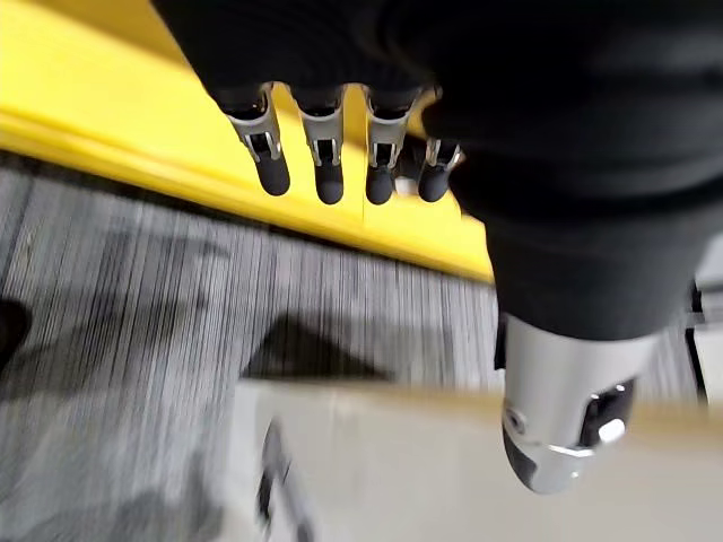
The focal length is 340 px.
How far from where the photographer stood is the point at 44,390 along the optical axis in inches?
16.85

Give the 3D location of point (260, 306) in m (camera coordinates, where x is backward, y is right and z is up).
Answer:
(-0.615, -0.202, -0.048)

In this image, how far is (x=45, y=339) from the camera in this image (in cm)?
45.4

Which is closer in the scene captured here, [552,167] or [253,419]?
[552,167]

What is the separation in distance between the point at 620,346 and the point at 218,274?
614 mm

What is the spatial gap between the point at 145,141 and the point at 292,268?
1.032 feet

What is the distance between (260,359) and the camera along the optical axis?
59.3cm

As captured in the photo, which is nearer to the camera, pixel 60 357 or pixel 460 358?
pixel 60 357

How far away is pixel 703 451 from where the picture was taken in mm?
127

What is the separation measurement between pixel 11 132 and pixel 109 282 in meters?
0.223

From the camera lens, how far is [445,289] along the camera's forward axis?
891mm

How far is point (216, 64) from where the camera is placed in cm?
7.4

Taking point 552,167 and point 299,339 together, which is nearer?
point 552,167

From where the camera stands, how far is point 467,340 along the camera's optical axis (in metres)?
0.883

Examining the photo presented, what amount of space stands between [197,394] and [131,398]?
3.27 inches

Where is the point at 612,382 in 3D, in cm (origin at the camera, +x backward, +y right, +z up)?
(-7.5, 5.3, -2.3)

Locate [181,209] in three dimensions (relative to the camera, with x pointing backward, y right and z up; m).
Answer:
(-0.587, -0.330, 0.123)

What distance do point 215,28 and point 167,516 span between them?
606 millimetres

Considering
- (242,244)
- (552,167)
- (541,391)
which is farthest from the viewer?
(242,244)

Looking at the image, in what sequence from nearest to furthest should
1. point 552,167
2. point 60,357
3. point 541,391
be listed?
point 552,167, point 541,391, point 60,357

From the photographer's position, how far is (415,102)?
122mm

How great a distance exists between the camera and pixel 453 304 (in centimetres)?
89.2
